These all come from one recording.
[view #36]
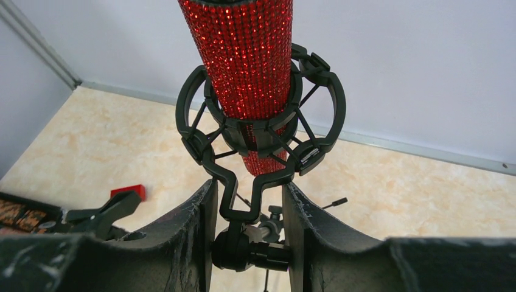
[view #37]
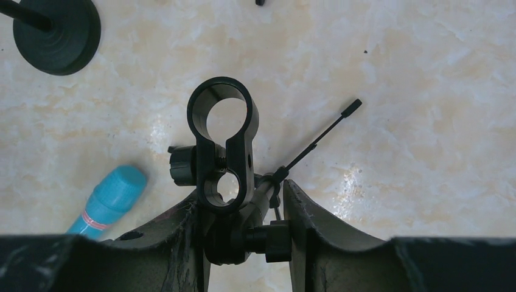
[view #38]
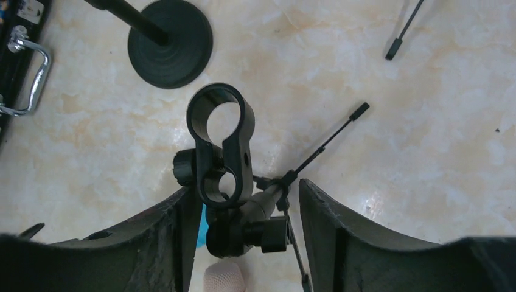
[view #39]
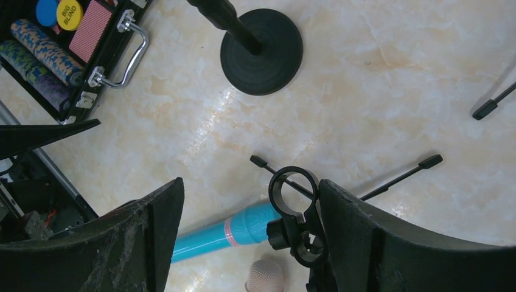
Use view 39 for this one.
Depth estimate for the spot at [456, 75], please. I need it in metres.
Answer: 0.281
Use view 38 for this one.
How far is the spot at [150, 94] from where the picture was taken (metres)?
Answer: 0.336
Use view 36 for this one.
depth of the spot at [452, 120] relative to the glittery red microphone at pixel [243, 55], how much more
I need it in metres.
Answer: 0.403
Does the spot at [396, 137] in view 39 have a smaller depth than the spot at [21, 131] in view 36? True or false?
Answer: True
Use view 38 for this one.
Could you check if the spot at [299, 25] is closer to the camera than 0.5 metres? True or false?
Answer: True
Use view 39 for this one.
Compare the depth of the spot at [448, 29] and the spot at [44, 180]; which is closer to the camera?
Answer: spot at [448, 29]
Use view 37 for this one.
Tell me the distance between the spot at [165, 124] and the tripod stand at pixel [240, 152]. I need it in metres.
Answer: 0.229
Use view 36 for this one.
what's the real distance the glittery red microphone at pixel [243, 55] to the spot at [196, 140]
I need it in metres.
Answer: 0.063
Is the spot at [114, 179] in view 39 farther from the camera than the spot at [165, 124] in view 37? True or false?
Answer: True
